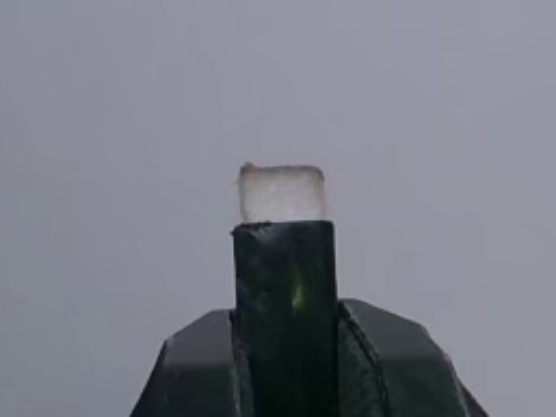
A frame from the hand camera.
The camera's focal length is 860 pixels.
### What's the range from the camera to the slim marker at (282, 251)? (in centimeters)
9.7 centimetres

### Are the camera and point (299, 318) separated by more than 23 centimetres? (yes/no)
No

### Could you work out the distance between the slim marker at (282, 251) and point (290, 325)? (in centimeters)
0.9 centimetres

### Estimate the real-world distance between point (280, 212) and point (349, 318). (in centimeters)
1.5 centimetres

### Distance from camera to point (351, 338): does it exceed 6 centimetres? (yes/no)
Yes

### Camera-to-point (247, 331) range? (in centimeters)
9.4 centimetres

